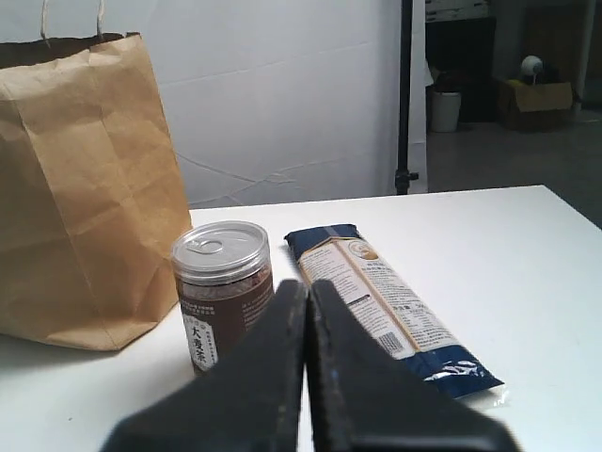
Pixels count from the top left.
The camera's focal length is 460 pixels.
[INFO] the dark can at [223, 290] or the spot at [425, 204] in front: The dark can at [223, 290].
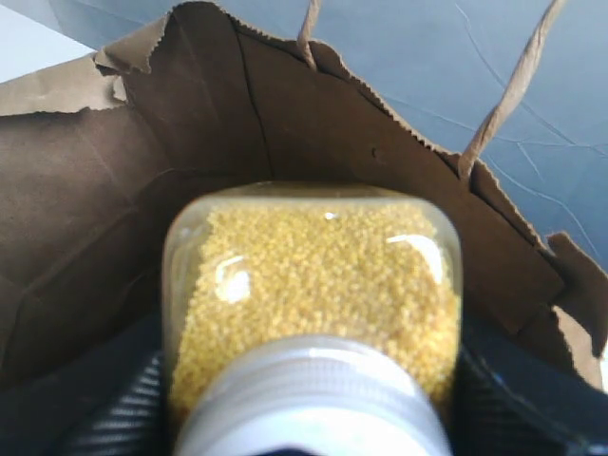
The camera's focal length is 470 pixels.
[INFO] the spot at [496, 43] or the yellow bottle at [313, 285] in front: The yellow bottle at [313, 285].
